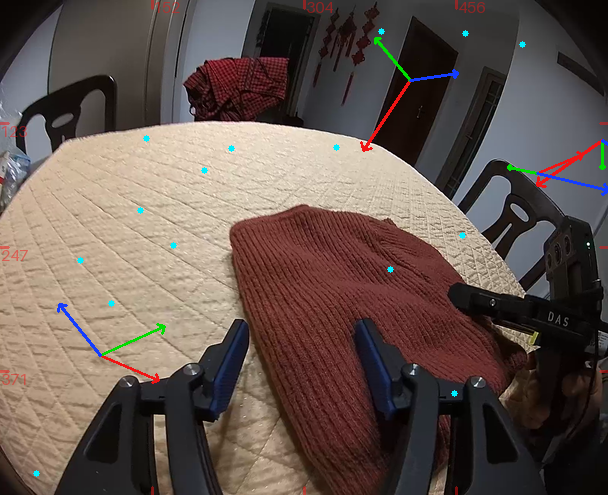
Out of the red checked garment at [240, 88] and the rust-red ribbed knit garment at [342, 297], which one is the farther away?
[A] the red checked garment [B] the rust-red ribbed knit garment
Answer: [A] the red checked garment
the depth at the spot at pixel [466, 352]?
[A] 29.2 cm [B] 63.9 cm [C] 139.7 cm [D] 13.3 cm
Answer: [D] 13.3 cm
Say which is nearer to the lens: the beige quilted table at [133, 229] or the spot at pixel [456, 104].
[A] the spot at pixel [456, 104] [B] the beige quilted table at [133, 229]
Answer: [B] the beige quilted table at [133, 229]
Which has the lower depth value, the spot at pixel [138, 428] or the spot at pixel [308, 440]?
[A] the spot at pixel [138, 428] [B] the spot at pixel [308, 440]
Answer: [A] the spot at pixel [138, 428]
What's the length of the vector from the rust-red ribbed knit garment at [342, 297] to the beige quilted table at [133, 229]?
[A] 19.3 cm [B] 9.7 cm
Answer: [A] 19.3 cm
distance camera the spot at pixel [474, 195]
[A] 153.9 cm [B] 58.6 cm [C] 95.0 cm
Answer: [B] 58.6 cm
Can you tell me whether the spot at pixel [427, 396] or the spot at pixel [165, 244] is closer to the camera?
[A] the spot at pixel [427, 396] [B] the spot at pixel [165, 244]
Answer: [A] the spot at pixel [427, 396]
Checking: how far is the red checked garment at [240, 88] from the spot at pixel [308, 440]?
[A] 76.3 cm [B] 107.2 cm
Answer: [B] 107.2 cm
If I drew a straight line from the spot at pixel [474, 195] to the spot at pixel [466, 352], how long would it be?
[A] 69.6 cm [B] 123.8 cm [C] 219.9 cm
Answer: [A] 69.6 cm
